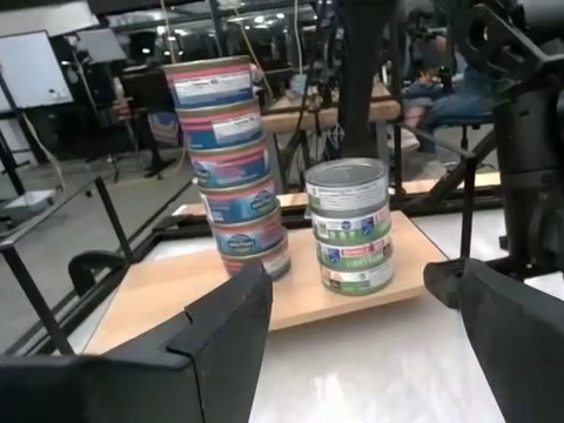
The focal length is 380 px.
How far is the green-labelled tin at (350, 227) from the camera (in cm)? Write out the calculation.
Real size ≈ 7.8 cm
Opposite edges: (314, 231), (390, 223)
Size in pixels = √((390 - 314)² + (231 - 223)²) = 76 px
Distance = focal length × real size / size in pixels = 380 × 7.8 / 76 = 39.0 cm
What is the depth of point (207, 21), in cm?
379.4
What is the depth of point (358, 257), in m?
0.383
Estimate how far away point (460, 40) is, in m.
0.264
